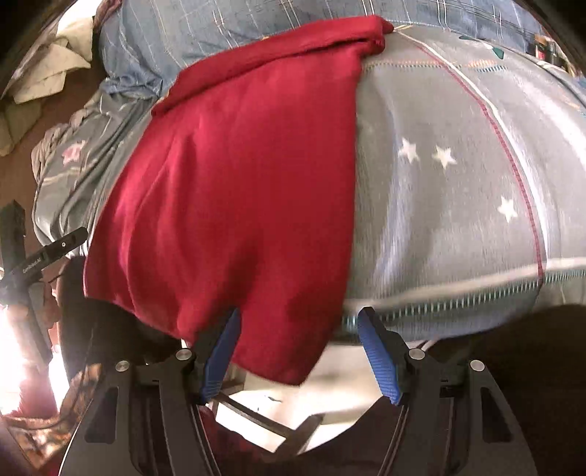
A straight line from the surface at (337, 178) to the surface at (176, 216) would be 131 mm long.
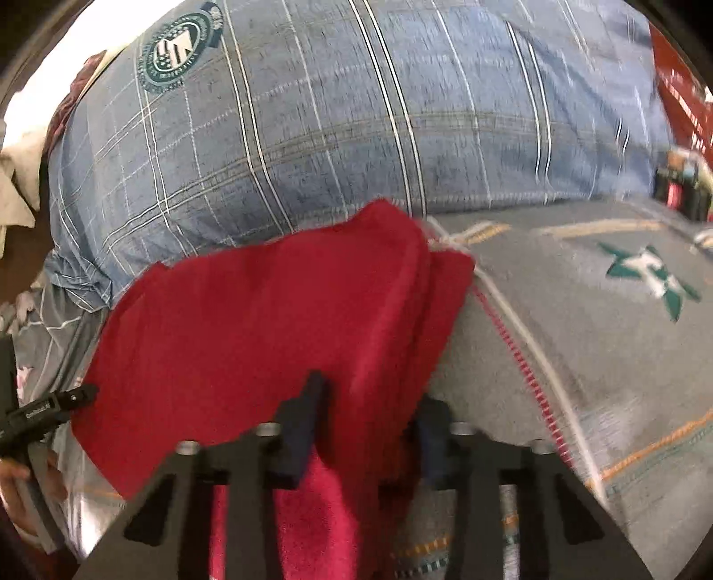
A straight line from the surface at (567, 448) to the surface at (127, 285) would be 600 mm long.
